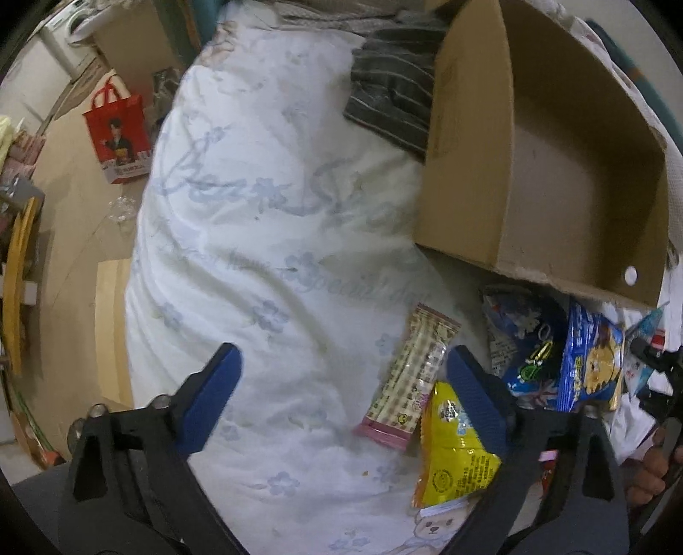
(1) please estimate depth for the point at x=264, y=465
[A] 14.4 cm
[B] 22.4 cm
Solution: A
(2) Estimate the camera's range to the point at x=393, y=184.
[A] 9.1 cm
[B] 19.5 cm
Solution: B
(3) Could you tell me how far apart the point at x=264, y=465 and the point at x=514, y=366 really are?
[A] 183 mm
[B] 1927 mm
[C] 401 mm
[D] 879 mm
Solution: A
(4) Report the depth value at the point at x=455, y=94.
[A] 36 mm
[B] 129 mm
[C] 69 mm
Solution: B
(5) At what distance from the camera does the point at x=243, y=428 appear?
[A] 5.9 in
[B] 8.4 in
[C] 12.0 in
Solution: A
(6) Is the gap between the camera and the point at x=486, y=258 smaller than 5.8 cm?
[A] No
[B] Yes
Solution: A
